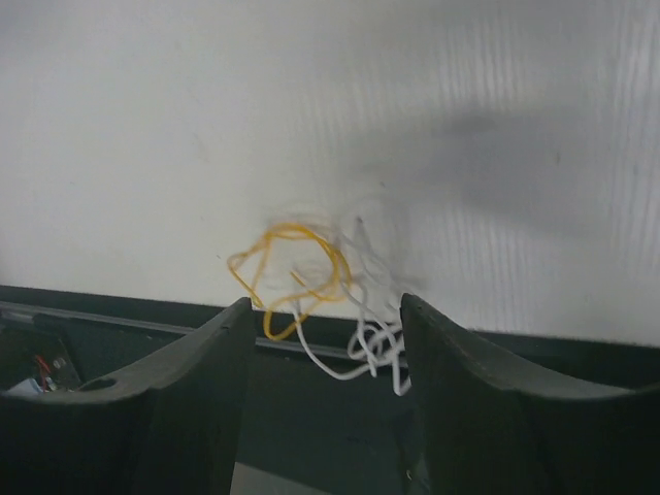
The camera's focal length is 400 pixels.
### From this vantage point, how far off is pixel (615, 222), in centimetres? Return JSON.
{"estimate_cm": 16}

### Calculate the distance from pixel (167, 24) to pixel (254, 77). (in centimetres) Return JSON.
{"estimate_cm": 6}

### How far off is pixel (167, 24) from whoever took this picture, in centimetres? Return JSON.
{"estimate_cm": 22}

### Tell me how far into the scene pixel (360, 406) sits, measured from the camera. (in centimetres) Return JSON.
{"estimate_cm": 27}

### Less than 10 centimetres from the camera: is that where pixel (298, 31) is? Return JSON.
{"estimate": false}

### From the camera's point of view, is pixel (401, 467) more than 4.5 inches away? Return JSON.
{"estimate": true}

